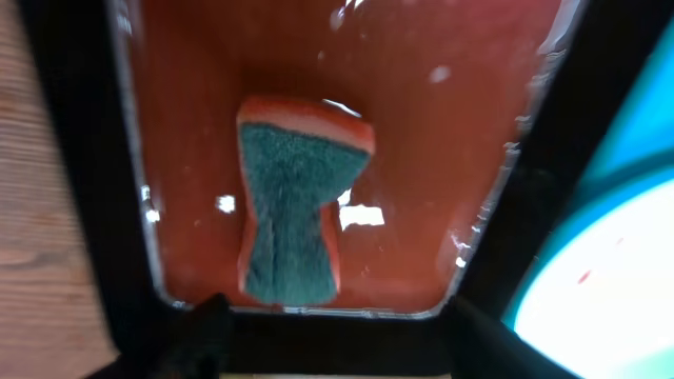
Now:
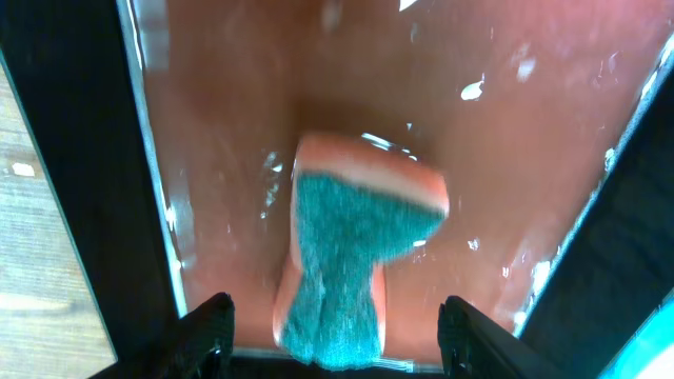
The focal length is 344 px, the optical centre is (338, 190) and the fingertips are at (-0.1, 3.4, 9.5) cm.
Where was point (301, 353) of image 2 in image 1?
[263, 298]
